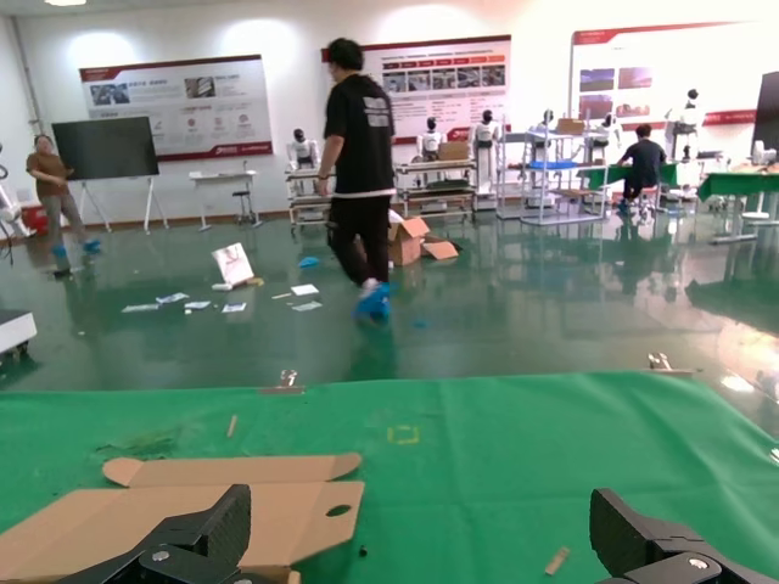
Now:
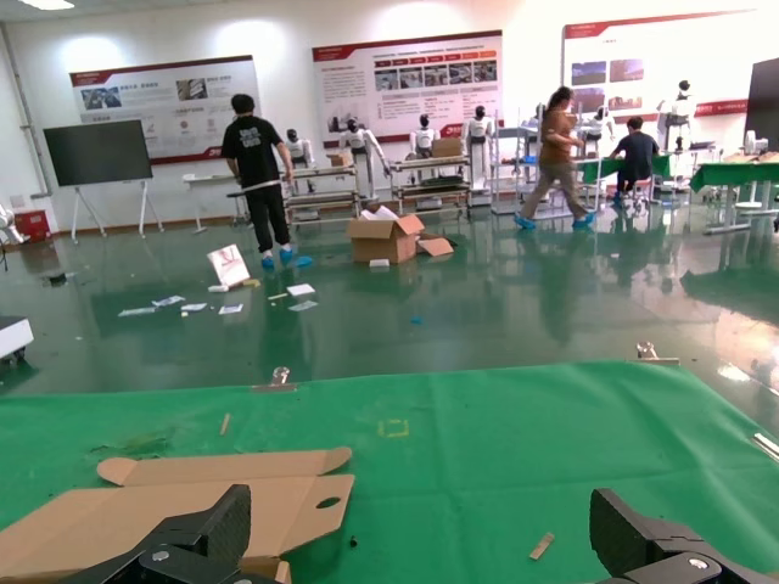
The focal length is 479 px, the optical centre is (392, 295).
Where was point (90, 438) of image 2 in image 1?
[95, 437]
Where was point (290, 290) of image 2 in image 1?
[294, 290]
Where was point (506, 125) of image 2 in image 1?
[514, 130]
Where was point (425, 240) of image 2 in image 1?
[430, 243]
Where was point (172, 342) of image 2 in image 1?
[174, 339]
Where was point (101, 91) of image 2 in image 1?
[110, 87]
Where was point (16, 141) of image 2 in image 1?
[24, 135]
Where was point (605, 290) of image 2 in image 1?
[609, 297]
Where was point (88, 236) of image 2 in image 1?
[93, 231]
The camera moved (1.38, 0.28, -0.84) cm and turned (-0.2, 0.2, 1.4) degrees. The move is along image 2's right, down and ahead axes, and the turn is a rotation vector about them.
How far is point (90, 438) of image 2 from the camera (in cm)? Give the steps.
In image 1: (95, 437)
Lens distortion: small
With the camera's turn undone = (95, 437) rotated by (0.2, -0.2, -1.4) degrees = (97, 443)
Parallax in x = 97 - 90 = 7 px, too small to triangulate
Depth ≈ 65.9 cm
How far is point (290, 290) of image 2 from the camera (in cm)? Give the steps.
In image 1: (294, 290)
Lens distortion: small
With the camera's turn undone = (294, 290) rotated by (0.2, -0.2, -1.4) degrees = (292, 291)
Parallax in x = 292 - 290 = 2 px, too small to triangulate
Depth ≈ 407.4 cm
